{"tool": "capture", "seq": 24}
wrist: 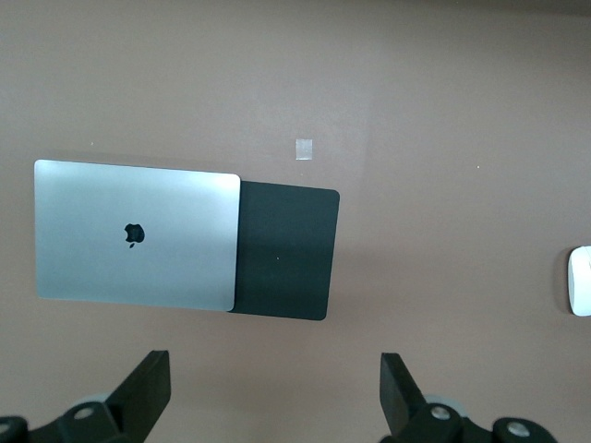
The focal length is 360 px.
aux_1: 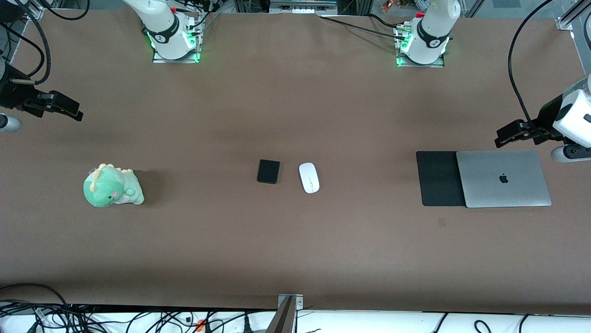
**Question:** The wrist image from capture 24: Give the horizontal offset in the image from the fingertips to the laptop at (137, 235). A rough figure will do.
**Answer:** 9 in to the left or so.

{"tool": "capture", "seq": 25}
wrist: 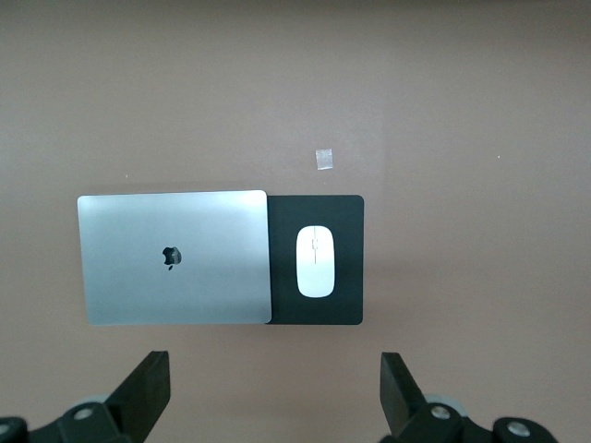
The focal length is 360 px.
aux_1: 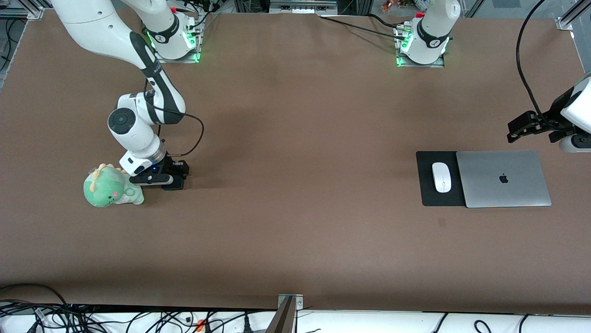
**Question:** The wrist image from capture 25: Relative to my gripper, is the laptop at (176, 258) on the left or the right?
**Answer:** Left, no doubt.

